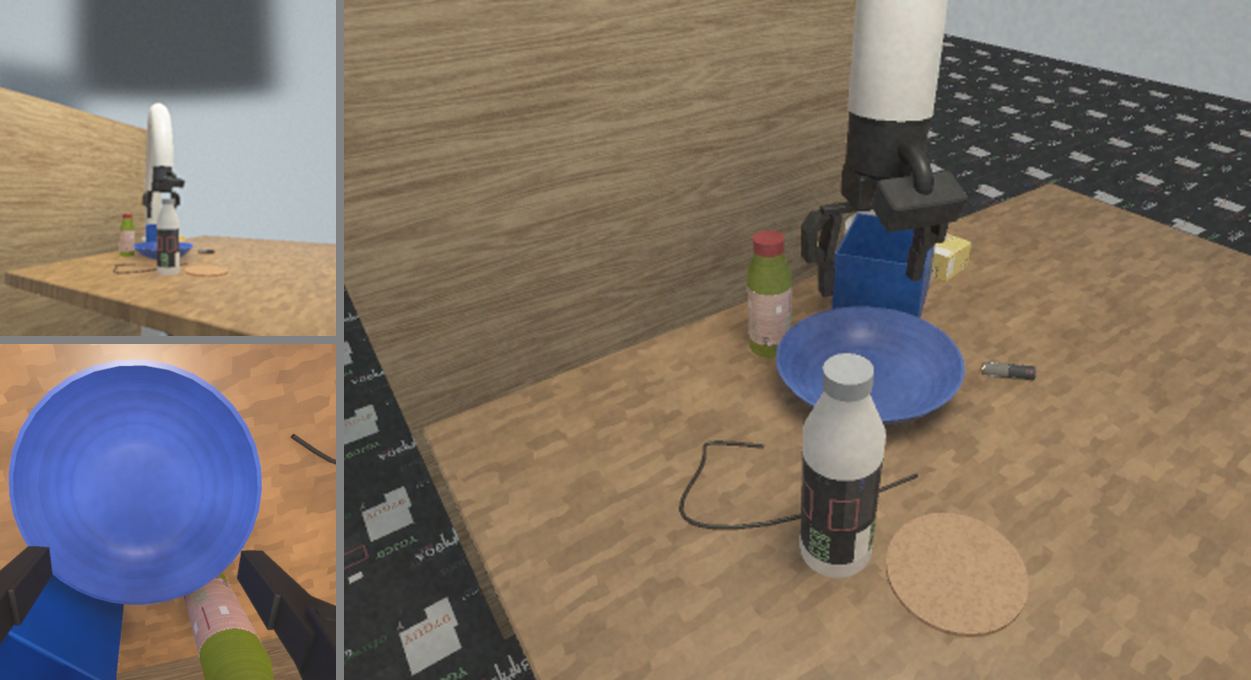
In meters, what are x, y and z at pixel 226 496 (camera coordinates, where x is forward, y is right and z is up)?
(0.197, 0.045, 0.012)

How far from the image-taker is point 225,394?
188mm

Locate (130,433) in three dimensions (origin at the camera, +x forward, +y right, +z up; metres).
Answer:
(0.186, -0.029, 0.060)

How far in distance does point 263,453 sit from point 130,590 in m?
0.156

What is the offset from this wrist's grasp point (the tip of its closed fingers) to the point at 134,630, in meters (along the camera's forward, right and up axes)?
(0.155, -0.026, -0.103)

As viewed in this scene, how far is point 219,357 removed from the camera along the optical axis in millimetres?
179

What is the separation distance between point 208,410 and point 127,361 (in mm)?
60

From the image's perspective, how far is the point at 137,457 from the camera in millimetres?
192

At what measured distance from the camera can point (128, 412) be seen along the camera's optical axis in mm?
175

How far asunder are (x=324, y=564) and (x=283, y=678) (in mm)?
424

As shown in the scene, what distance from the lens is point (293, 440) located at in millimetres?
205

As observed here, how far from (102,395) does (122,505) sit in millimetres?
84

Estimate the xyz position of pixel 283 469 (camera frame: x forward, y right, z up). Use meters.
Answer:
(0.212, 0.094, 0.035)

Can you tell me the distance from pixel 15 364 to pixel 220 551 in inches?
8.10

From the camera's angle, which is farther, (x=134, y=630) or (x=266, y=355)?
(x=134, y=630)

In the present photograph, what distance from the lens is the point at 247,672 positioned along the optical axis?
0.471 feet

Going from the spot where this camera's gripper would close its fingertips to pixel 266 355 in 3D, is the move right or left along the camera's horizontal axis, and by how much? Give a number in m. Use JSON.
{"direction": "right", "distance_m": 0.079}

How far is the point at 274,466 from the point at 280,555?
0.084 m

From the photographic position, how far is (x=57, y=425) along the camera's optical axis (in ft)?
0.536

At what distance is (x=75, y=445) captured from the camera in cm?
17.9

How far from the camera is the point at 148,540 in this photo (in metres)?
0.217
